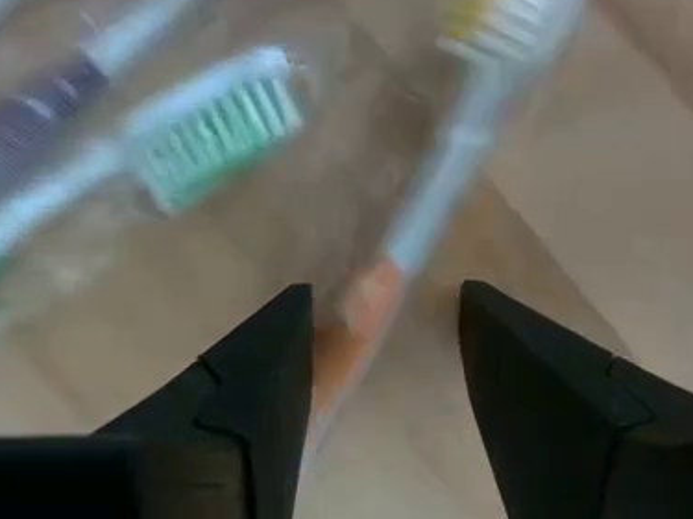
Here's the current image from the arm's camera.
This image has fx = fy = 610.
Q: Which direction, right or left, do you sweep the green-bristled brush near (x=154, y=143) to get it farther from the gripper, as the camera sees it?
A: Left
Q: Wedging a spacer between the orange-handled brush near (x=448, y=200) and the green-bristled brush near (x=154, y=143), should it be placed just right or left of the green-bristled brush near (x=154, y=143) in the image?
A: Right
